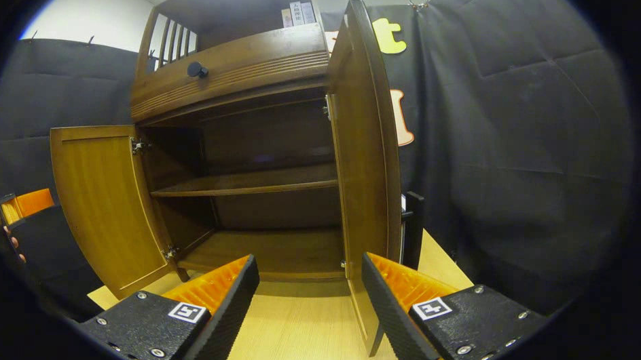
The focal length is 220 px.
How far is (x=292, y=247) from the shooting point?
66.2 centimetres

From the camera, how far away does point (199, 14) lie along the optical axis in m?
0.481

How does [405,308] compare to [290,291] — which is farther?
[290,291]

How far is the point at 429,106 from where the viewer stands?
2.744 ft

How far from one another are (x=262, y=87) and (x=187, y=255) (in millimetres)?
636

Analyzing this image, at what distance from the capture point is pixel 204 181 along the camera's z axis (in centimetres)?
62.1

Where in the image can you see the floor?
(293, 332)

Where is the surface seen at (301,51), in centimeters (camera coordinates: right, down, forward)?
(-3.3, -26.8, 33.2)

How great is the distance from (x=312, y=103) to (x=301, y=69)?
1.259ft

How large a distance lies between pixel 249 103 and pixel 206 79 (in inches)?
4.88

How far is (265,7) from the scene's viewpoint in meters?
0.533

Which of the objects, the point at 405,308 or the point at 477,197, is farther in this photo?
the point at 477,197

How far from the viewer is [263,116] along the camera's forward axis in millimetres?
734

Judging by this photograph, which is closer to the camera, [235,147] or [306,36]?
[306,36]

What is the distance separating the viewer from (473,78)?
0.580m

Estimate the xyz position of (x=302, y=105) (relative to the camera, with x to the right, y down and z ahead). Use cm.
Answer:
(-6.2, -29.7, 71.8)

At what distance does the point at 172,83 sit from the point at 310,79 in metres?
0.329

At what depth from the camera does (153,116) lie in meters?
0.402
